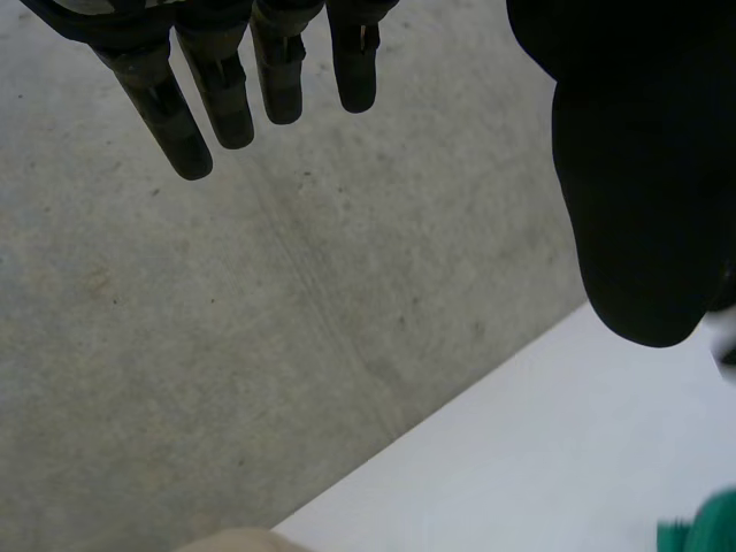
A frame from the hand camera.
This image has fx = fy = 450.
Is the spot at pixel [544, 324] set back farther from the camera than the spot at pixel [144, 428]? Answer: yes
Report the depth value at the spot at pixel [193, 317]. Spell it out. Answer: six hundred twenty-six millimetres
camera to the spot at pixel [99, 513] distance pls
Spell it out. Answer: five hundred sixty-four millimetres
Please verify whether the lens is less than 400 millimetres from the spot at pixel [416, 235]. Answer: no
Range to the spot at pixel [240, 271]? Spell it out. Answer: six hundred fifty-three millimetres
